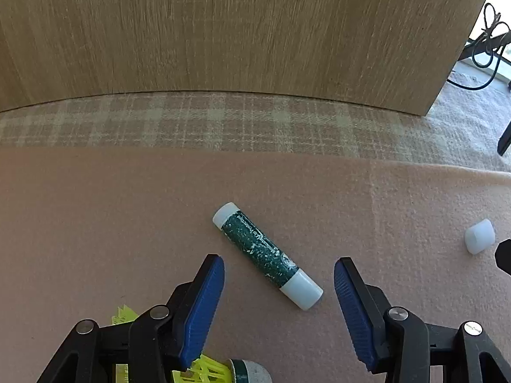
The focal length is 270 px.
### Reading this photo right to left, which comes first, the small white cap located at (480, 236) or the small lip-balm stick located at (231, 220)?
the small white cap

### To crop the small lip-balm stick located at (231, 220) out of this picture while leaving the small white cap located at (480, 236) in, which edge, right or left, should the crop come from?
left

